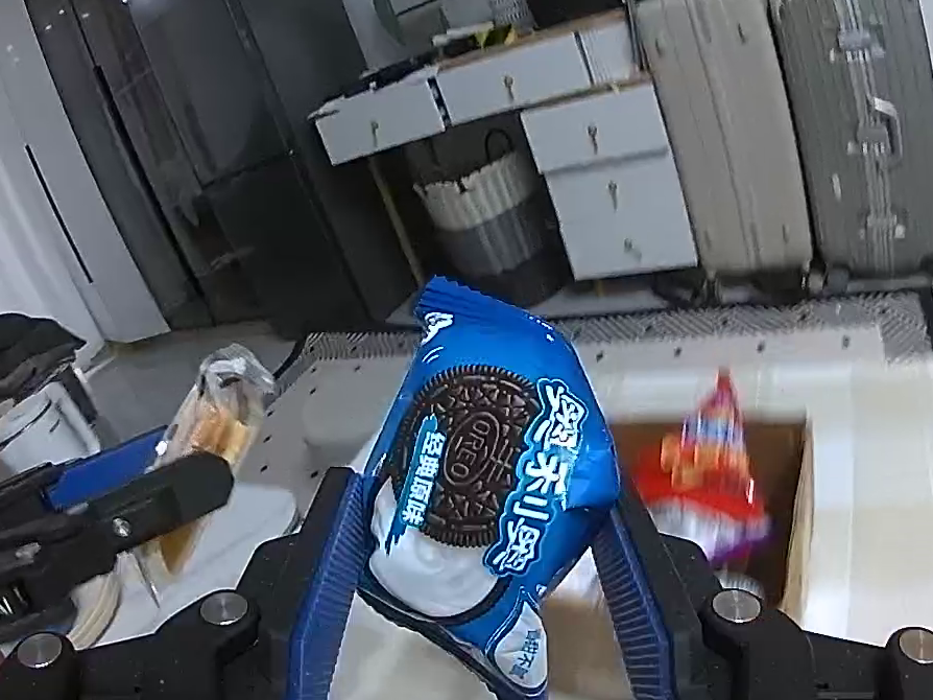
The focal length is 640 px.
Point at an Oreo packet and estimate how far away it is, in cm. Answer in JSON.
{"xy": [489, 465], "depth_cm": 11.0}
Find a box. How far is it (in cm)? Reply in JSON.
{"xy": [582, 654], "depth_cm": 32.2}
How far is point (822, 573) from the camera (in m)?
0.34
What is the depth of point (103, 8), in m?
2.06
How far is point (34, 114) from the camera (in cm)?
259.2
